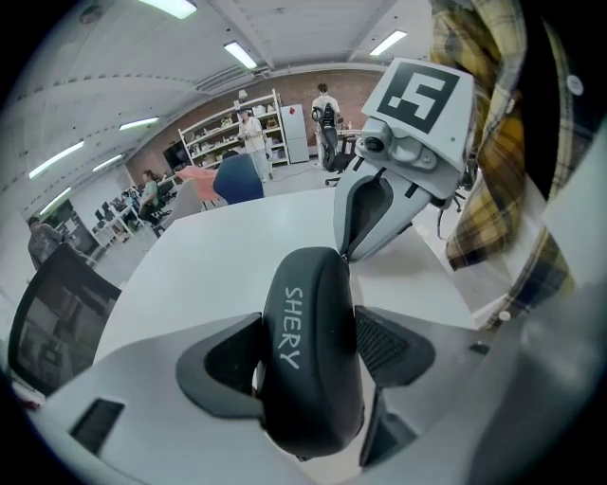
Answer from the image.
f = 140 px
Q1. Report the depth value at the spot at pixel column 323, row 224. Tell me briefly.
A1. Looks like 0.256 meters.

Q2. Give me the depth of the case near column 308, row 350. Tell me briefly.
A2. About 0.076 meters from the camera.

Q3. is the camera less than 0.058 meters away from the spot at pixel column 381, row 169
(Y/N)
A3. N

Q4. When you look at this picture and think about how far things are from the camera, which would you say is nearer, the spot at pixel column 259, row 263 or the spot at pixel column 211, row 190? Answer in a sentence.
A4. The closer one is the spot at pixel column 259, row 263.

